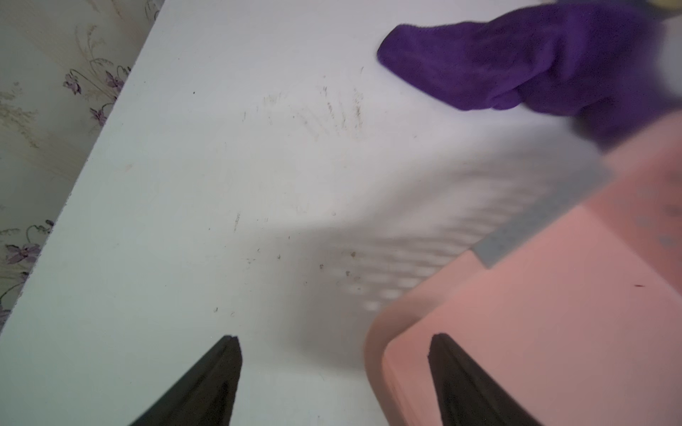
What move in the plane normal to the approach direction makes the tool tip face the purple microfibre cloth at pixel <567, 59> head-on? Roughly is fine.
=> Right 8 in, up 4 in
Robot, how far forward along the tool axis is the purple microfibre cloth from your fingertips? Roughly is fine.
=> 7 in
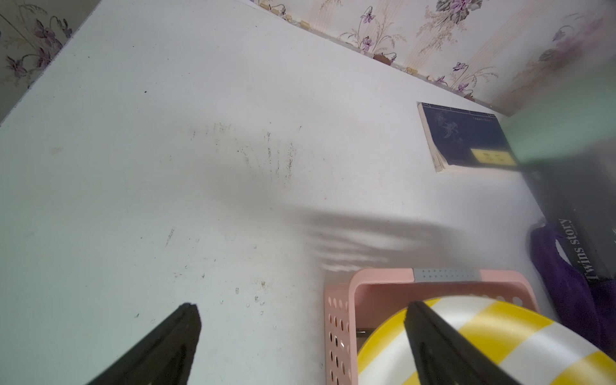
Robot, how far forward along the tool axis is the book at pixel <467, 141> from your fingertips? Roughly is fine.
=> 13 in
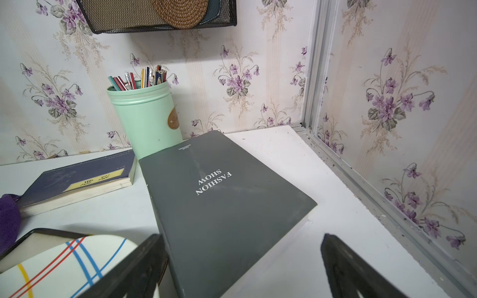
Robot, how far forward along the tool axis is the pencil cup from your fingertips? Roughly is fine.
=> 9 in
